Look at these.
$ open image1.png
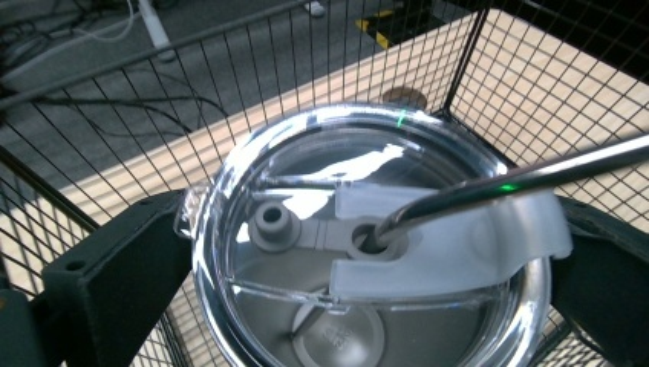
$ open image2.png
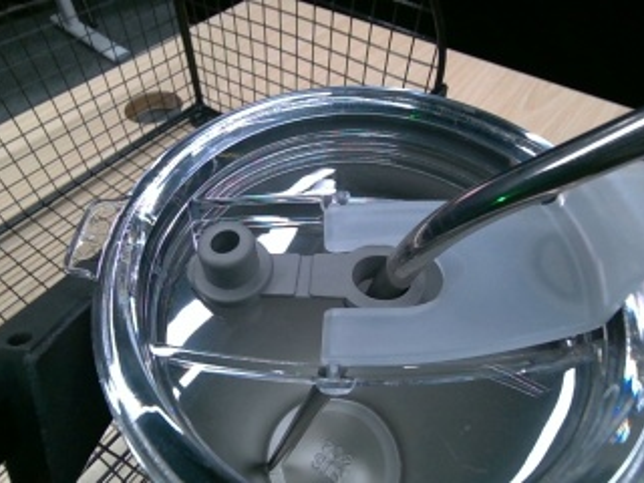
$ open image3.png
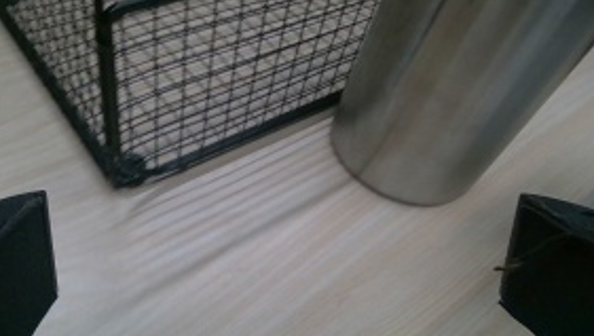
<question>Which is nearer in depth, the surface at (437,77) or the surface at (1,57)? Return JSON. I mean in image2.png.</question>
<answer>{"estimate": "surface at (437,77)"}</answer>
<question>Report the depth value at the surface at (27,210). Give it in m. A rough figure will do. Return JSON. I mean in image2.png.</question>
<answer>{"estimate_m": 0.3}</answer>
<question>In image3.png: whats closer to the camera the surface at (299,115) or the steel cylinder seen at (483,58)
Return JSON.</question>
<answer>{"estimate": "steel cylinder seen at (483,58)"}</answer>
